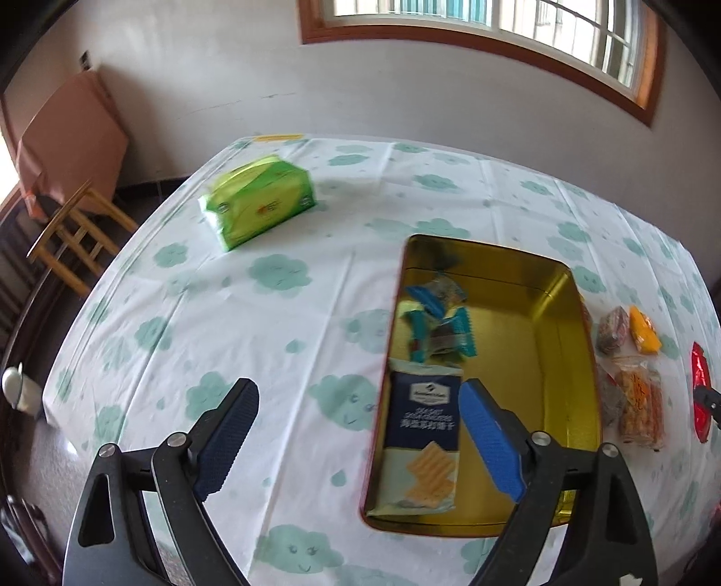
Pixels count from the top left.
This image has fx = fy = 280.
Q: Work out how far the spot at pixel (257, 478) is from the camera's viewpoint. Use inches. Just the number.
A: 7.0
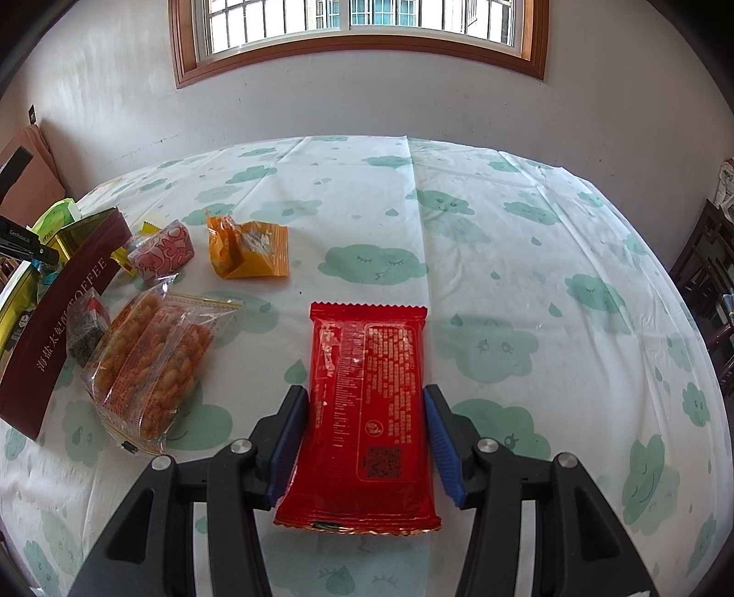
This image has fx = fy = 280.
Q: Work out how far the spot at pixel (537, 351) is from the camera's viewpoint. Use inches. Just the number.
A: 5.6
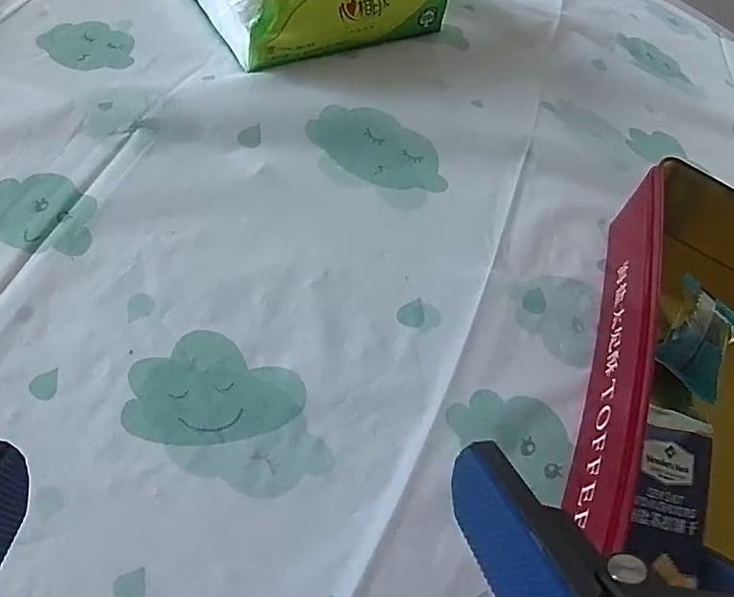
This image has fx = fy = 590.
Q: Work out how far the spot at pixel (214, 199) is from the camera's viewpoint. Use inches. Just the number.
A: 10.1
